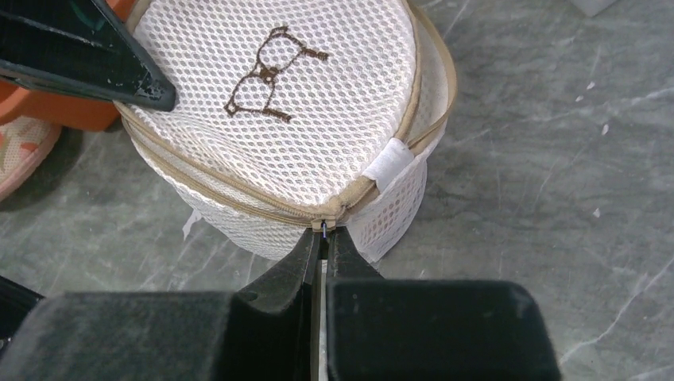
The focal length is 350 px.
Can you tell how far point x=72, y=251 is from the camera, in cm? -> Depth: 37.4 centimeters.
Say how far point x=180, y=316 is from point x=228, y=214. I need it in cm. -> I'd say 13.0 centimeters.
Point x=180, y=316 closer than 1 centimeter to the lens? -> no
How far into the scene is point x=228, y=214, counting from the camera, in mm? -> 156 millimeters from the camera.
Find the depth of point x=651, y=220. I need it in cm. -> Somewhere near 24.1 centimeters.
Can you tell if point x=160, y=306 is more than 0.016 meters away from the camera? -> yes
